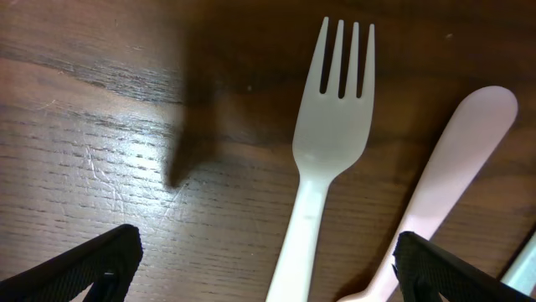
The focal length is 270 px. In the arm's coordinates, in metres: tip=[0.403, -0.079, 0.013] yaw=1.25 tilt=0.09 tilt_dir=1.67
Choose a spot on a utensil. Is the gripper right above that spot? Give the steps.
Utensil: pixel (482, 117)
Spot straight below the gripper: (260, 207)
Error right in the picture: about 0.080 m
Error up in the picture: about 0.042 m
Picture right, in the arm's axes = (cos(yaw), sin(yaw)) = (cos(1.25), sin(1.25)) = (0.315, 0.949)
Picture up, in the arm's axes = (-sin(yaw), cos(yaw)) = (-0.949, 0.315)
Move = error right * picture right + error up * picture up = 0.080 * (0.315, 0.949) + 0.042 * (-0.949, 0.315) = (-0.015, 0.089) m
Goal = tip + move = (0.403, -0.079) + (-0.015, 0.089) = (0.388, 0.010) m
Distance to move = sqrt((-0.015)^2 + 0.089^2) = 0.090 m
Lined up (within 0.02 m)? 0.090 >= 0.02, so no
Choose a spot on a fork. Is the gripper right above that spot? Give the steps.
Fork: pixel (332, 130)
Spot straight below the gripper: (260, 207)
Error right in the picture: about 0.024 m
Error up in the picture: about 0.039 m
Picture right, in the arm's axes = (cos(yaw), sin(yaw)) = (cos(1.25), sin(1.25)) = (0.315, 0.949)
Picture up, in the arm's axes = (-sin(yaw), cos(yaw)) = (-0.949, 0.315)
Move = error right * picture right + error up * picture up = 0.024 * (0.315, 0.949) + 0.039 * (-0.949, 0.315) = (-0.029, 0.035) m
Goal = tip + move = (0.403, -0.079) + (-0.029, 0.035) = (0.374, -0.044) m
Distance to move = sqrt((-0.029)^2 + 0.035^2) = 0.045 m
Lined up (within 0.02 m)? 0.045 >= 0.02, so no
